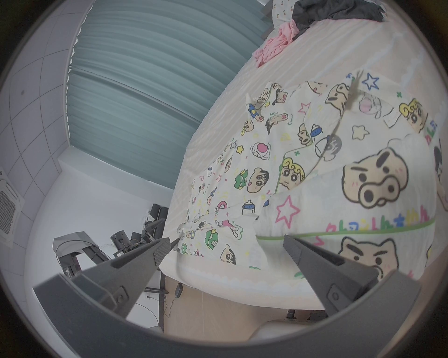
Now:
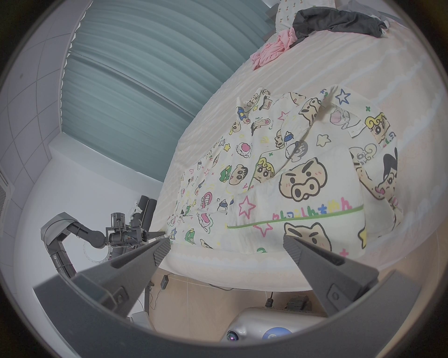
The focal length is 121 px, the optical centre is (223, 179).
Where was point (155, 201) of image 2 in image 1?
[166, 209]
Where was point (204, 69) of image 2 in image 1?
[206, 73]
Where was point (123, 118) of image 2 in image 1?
[130, 128]
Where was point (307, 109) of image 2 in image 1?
[335, 96]
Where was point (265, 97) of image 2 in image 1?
[278, 90]
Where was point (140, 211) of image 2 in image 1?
[152, 219]
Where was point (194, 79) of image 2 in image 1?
[197, 84]
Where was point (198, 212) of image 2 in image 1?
[213, 225]
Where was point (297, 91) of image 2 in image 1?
[315, 79]
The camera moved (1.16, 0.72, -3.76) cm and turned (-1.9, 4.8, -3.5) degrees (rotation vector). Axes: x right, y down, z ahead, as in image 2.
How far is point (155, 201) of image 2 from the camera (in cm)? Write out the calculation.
Same point in image 1: (166, 209)
Lens distortion: too large to triangulate
Estimated depth ~ 217.3 cm
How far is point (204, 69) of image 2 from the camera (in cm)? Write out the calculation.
Same point in image 1: (206, 73)
Lens distortion: too large to triangulate
Estimated depth ~ 107.0 cm
